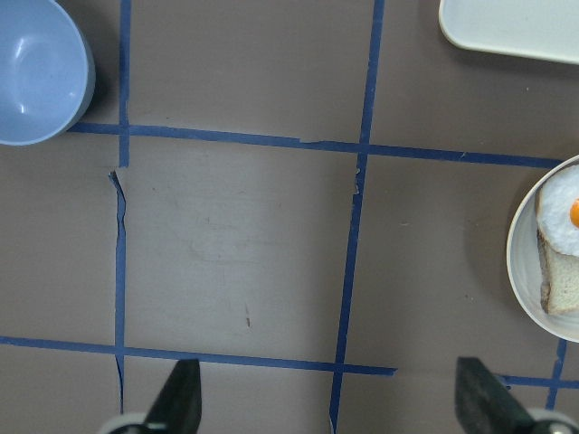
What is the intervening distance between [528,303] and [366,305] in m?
0.161

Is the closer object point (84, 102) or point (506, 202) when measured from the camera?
point (84, 102)

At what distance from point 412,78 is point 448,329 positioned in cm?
26.5

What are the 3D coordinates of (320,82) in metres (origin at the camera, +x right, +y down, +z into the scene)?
(0.028, -0.133, 0.410)

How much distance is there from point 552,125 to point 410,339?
26.2cm

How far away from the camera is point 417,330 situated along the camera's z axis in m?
0.452

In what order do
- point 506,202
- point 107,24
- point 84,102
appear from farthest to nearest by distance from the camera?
point 506,202
point 107,24
point 84,102

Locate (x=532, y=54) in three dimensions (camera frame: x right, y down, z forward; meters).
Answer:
(0.228, -0.156, 0.397)

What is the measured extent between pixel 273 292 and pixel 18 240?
0.893 feet

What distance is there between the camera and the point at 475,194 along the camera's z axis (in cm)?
42.7

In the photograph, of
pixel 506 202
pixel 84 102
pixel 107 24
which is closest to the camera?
pixel 84 102

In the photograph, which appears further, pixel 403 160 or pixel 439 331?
pixel 439 331

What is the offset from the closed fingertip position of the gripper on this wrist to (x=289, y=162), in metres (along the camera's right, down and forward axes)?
(-0.015, -0.114, 0.263)

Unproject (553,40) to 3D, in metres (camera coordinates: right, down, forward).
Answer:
(0.250, -0.171, 0.399)

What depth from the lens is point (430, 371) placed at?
45.9cm

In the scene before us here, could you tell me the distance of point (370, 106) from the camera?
41.4cm

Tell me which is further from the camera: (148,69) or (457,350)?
(457,350)

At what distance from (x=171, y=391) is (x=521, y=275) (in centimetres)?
40.6

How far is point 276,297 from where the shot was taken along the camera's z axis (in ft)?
1.464

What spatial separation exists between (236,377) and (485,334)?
0.899 ft

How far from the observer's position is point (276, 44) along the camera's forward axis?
405 mm

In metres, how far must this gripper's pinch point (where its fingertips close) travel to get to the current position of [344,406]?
0.345

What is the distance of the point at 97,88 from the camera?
41.2 centimetres

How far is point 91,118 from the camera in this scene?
41.7 centimetres

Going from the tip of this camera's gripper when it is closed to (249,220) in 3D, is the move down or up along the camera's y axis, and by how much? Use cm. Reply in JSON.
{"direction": "up", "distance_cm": 5.6}

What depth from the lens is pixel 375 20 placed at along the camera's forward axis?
0.400 m

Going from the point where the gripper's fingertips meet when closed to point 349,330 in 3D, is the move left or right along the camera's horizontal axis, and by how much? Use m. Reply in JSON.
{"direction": "right", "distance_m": 0.050}
